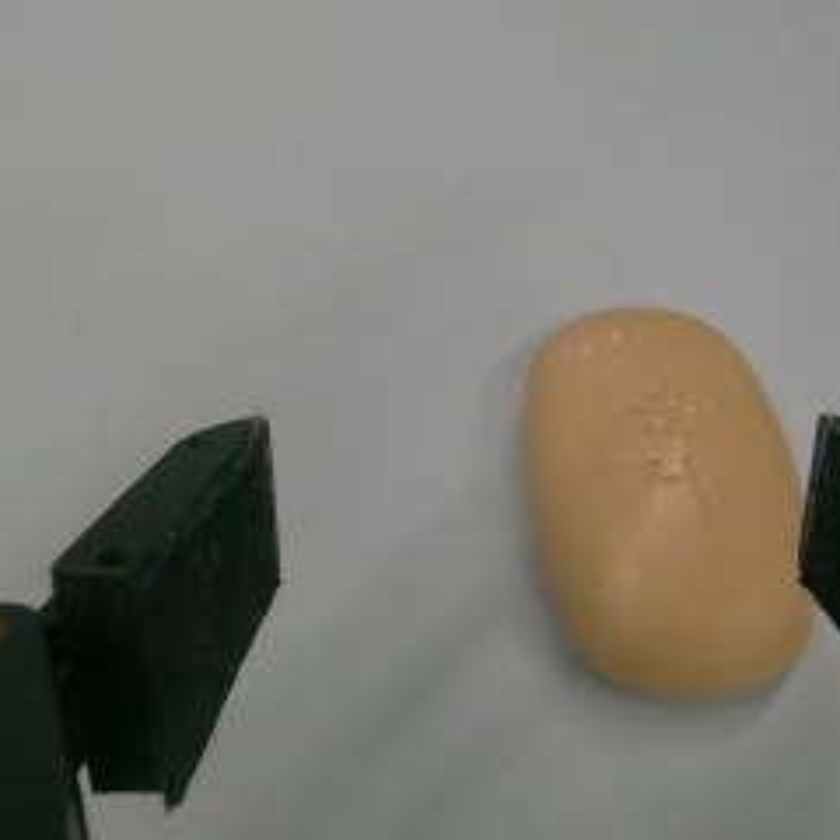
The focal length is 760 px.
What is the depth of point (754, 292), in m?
0.213
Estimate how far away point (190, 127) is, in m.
0.253
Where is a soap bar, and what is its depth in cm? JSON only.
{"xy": [663, 495], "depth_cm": 15.2}
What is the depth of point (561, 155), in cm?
24.4
